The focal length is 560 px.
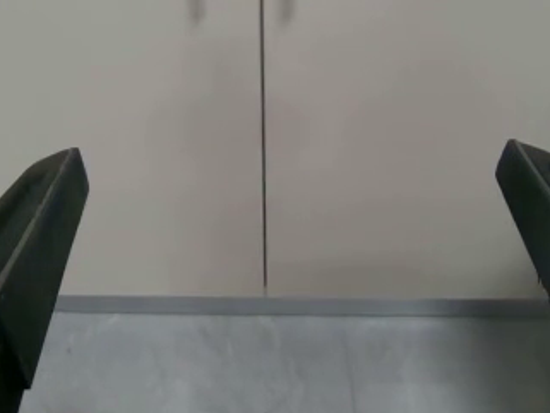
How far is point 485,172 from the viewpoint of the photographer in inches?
24.68

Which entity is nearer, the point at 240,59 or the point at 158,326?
the point at 240,59

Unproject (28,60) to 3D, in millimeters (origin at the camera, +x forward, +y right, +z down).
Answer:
(524, -241, -141)

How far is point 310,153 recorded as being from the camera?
1.999 feet

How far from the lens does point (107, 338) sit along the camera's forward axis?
841mm

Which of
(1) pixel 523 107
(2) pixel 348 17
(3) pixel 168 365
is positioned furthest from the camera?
(3) pixel 168 365

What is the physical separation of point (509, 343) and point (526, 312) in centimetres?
6.2

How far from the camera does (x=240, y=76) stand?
0.544 metres

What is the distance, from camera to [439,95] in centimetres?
56.1

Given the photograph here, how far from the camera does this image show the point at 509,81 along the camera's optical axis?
55.1cm

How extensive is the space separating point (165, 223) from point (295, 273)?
18.8 cm

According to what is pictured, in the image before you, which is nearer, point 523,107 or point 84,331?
point 523,107

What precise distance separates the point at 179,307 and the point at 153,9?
503mm

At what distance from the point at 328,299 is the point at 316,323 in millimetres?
105

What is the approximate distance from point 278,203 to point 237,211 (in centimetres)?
5.1

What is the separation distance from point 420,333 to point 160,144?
19.88 inches

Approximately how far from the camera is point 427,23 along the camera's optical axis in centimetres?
51.0

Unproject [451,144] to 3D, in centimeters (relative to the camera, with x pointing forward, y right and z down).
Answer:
(60.3, 19.0, -6.6)

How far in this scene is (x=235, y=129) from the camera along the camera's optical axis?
0.585 meters

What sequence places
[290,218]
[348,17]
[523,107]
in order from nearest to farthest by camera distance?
[348,17]
[523,107]
[290,218]

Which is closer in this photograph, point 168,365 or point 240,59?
point 240,59

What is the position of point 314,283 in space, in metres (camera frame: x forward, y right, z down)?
(0.757, 0.052, 0.106)

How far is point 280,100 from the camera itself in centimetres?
56.2
